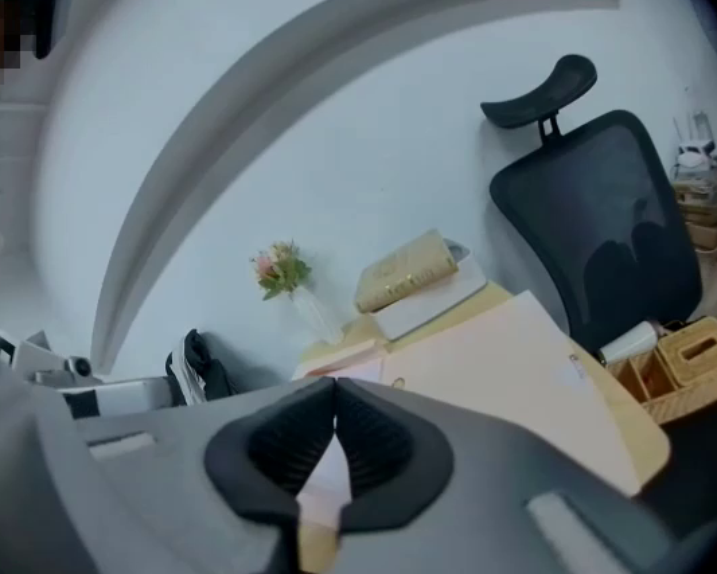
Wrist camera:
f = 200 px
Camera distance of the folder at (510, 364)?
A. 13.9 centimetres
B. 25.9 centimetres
B. 25.9 centimetres
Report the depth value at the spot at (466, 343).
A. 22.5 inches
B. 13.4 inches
B. 13.4 inches
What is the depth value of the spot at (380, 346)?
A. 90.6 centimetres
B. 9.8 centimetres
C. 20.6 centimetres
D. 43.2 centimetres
D. 43.2 centimetres
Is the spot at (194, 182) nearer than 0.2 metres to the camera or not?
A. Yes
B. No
B. No
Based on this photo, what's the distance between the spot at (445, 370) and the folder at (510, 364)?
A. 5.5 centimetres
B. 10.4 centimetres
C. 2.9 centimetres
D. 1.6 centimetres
B. 10.4 centimetres
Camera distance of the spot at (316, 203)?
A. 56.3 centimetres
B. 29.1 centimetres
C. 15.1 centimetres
A. 56.3 centimetres
